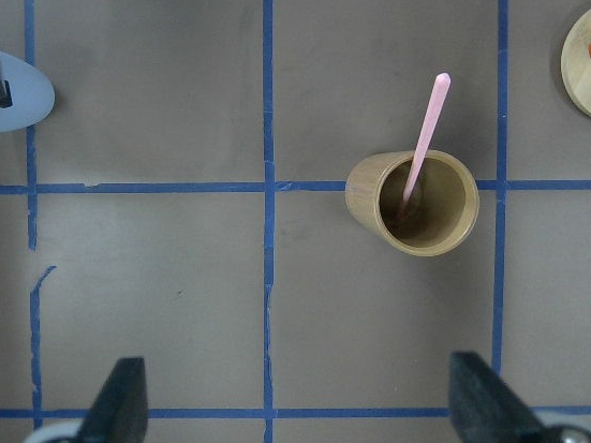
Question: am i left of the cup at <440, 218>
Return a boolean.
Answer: true

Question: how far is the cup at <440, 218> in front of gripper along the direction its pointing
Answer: 279 millimeters

